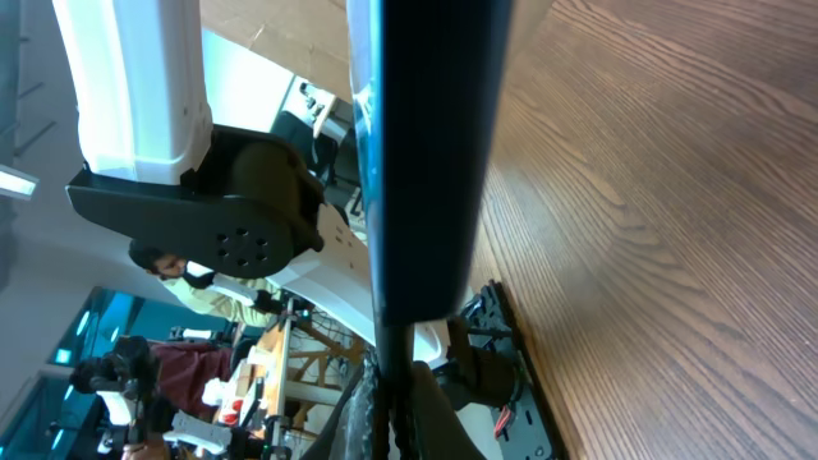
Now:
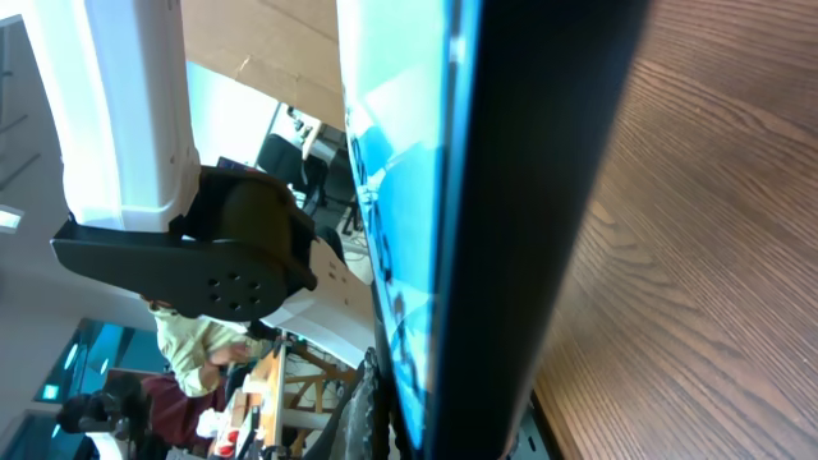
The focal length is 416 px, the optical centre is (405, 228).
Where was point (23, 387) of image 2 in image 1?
[36, 349]
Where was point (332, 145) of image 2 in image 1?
[344, 124]
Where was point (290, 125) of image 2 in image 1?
[302, 103]
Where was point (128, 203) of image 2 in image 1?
[141, 154]
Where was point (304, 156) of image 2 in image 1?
[315, 134]
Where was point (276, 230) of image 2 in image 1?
[285, 191]
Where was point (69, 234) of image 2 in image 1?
[84, 182]
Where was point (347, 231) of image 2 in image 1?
[355, 212]
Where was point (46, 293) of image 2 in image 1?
[59, 260]
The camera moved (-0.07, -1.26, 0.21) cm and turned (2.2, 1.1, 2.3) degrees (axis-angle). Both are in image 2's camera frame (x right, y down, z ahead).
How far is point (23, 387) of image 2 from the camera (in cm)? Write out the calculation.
Same point in image 1: (36, 349)
Lens distortion: small
Without the rotation = (36, 349) rotated by (-2.2, -1.1, -2.3) degrees = (22, 384)
Disparity in y = 384 - 387 = -3 px, too small to triangulate
Estimated depth ≈ 330.9 cm
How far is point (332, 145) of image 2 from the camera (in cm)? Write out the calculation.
Same point in image 1: (344, 124)
Lens distortion: small
Without the rotation = (344, 124) rotated by (-2.2, -1.1, -2.3) degrees = (333, 143)
Disparity in y = 143 - 145 = -2 px, too small to triangulate
Estimated depth ≈ 334.1 cm
